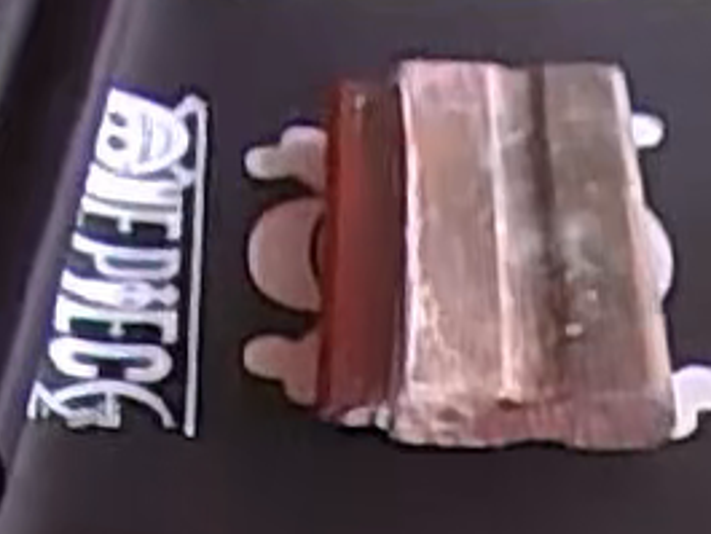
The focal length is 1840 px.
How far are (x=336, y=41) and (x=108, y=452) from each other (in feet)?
1.082

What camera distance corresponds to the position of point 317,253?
692mm

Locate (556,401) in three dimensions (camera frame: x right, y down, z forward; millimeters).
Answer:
(64, 43, 593)

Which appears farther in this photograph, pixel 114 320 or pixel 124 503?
pixel 114 320

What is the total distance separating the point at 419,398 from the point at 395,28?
0.994ft

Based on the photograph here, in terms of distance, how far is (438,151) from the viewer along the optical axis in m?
0.678

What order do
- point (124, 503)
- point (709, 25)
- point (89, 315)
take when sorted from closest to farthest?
1. point (124, 503)
2. point (89, 315)
3. point (709, 25)

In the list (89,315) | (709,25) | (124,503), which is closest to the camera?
(124,503)

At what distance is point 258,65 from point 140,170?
0.640 ft

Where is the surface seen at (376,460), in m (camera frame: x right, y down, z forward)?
(0.007, 0.063, 0.601)

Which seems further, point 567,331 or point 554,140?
point 554,140

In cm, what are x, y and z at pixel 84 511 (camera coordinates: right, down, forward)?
(-8.5, 7.7, 57.2)

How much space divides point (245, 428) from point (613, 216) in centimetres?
15.1

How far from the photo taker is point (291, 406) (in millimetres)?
620

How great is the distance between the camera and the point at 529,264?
635 millimetres

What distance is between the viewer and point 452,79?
70.6 centimetres

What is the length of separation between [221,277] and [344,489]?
11.7cm

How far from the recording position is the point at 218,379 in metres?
0.636

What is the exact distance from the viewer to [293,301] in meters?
0.656

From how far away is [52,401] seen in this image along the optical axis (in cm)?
61.1

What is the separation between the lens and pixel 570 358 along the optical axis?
1.971ft

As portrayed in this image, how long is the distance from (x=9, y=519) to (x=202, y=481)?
0.223 ft

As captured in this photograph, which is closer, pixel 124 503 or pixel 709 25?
pixel 124 503
